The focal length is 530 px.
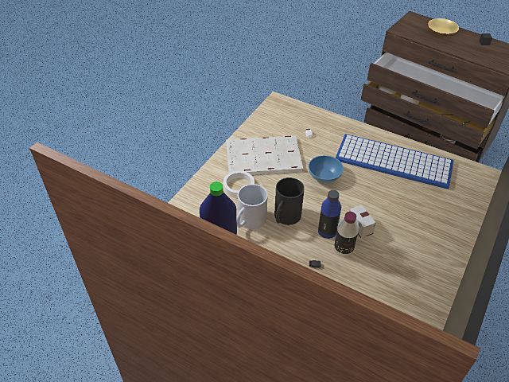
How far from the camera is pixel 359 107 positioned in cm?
310.4

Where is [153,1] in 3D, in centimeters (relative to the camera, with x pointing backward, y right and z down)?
(-397.5, -75.7, -142.1)

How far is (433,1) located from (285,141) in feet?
9.452

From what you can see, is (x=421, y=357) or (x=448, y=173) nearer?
(x=421, y=357)

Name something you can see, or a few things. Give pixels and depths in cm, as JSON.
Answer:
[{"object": "mug", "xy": [289, 205], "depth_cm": 145.8}, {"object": "bowl", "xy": [325, 169], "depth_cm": 167.3}]

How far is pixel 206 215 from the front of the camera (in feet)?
3.997

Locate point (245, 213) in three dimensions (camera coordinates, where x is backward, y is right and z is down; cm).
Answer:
(-146.6, -2.5, 6.3)

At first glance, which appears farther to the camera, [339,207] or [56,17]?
[56,17]

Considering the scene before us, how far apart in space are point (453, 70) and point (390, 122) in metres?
0.450

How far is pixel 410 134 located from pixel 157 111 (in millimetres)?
1425

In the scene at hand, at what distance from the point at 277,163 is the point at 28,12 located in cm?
303.2

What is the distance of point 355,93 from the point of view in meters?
3.196

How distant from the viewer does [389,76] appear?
2627 millimetres

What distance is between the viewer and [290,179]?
1.491 metres

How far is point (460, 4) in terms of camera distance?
398.4cm

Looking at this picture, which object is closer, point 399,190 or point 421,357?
point 421,357

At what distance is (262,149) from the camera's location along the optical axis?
5.635 feet

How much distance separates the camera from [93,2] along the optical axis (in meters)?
3.959
